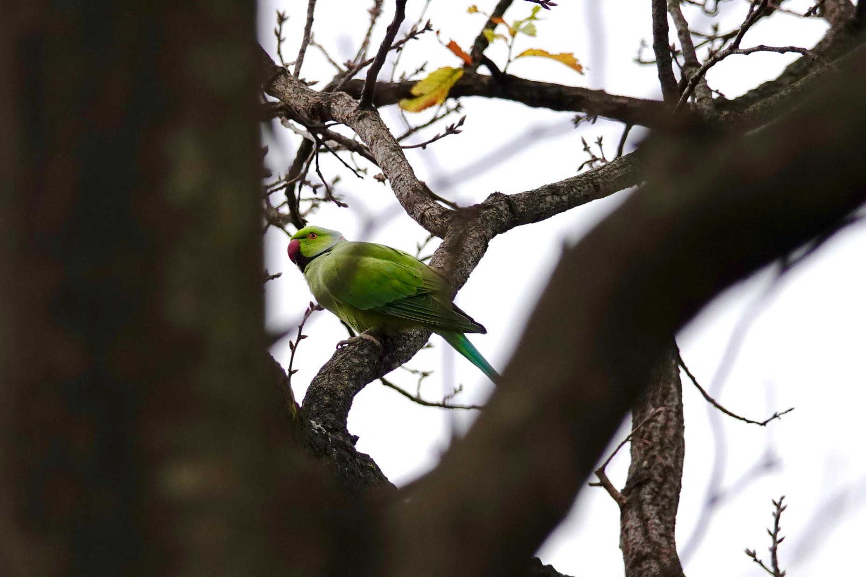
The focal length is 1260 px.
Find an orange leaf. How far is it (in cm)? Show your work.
Pixel: (554, 56)
Edges: (518, 54), (582, 67)
Apparent size = √((582 − 518)² + (67 − 54)²) = 65 px
True size ≈ 6.5 cm
Distance from the camera = focal length × true size / apparent size = 1260 × 6.5 / 65 = 126.0 cm
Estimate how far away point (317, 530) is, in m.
0.780
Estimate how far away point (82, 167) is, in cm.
76.3
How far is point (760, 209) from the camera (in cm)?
78.1
